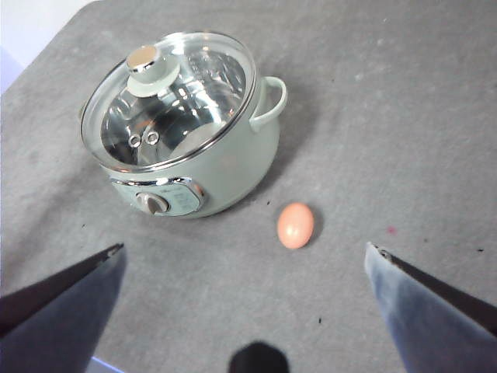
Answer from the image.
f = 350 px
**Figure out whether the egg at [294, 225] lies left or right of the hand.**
Right

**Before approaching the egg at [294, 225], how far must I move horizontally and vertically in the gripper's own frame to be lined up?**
Right 47 mm, down 118 mm

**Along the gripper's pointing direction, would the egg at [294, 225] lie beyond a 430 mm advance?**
Nope

